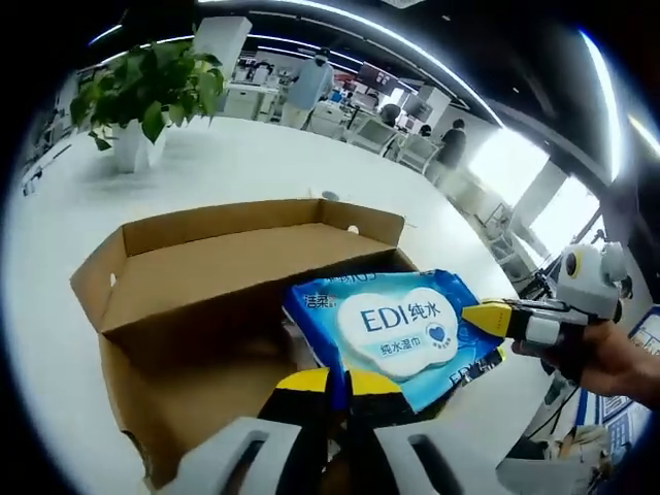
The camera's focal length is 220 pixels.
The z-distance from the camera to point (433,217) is 658mm.
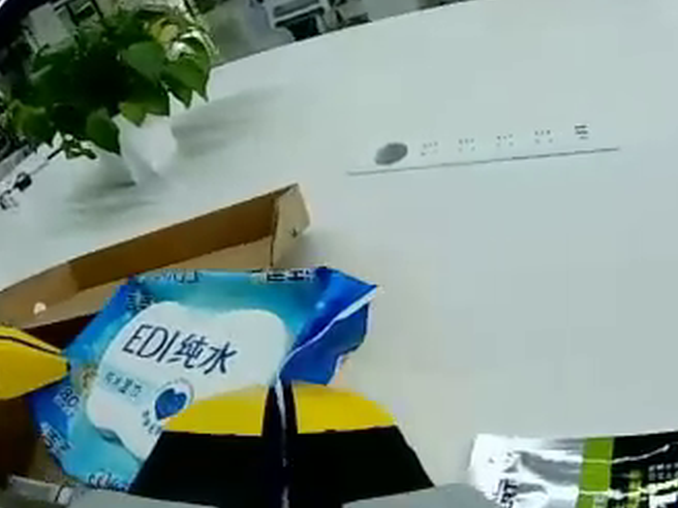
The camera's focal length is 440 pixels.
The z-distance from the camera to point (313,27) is 3138mm.
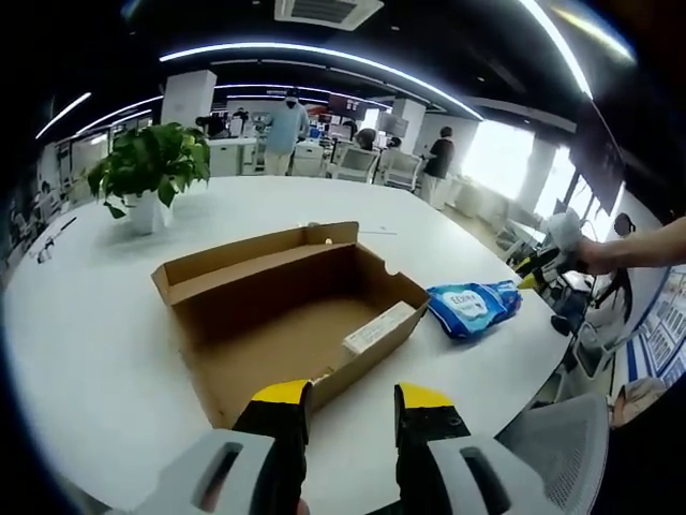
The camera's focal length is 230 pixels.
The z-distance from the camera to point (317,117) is 4744mm.
